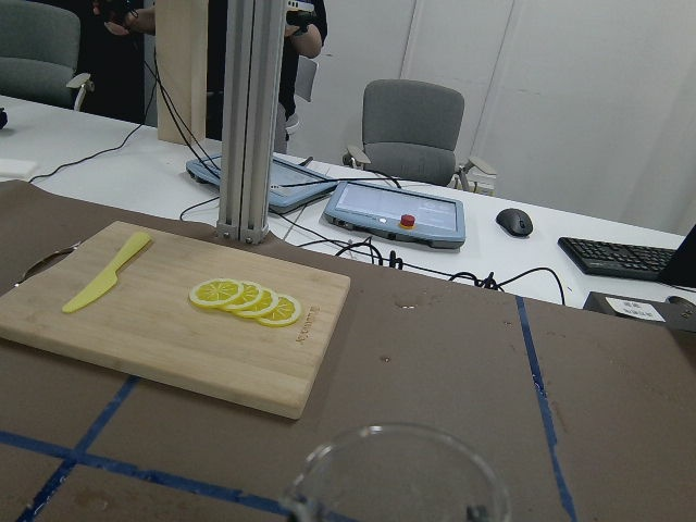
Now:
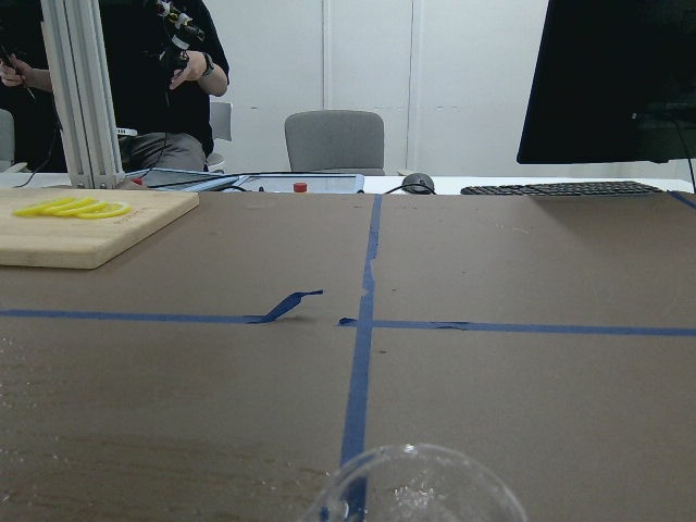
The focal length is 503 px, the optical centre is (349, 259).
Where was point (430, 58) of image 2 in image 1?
[525, 36]
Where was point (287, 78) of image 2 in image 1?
[370, 29]
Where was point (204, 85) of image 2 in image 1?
[296, 45]
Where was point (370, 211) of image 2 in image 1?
[522, 338]
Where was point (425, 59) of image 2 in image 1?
[520, 36]
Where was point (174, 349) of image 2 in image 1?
out of view
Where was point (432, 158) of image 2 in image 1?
[501, 143]
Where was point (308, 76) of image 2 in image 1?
[392, 31]
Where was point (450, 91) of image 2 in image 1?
[538, 76]
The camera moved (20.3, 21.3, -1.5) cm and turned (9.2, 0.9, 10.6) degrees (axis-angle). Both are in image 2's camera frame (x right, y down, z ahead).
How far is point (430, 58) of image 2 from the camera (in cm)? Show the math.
Same point in image 1: (525, 36)
Lens distortion: small
Corrected for the turn = (525, 36) rotated by (-9.2, -0.9, -10.6) degrees = (472, 102)
Shift in y = 102 - 58 = 44 px
Pixels from centre = 102 - 259 = -157 px
Depth = (focal length * move down - pixels from centre * move ahead) / shift = (503 * 21.3 - (-157) * (-1.5)) / 44 = (10713.9 - 235.5) / 44 = 10478.4 / 44 = 238.1 cm
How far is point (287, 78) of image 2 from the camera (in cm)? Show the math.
Same point in image 1: (370, 29)
Lens distortion: small
Corrected for the turn = (370, 29) rotated by (-9.2, -0.9, -10.6) degrees = (328, 121)
Shift in y = 121 - 78 = 43 px
Pixels from centre = 121 - 259 = -138 px
Depth = (focal length * move down - pixels from centre * move ahead) / shift = (503 * 21.3 - (-138) * (-1.5)) / 43 = (10713.9 - 207) / 43 = 10506.9 / 43 = 244.3 cm
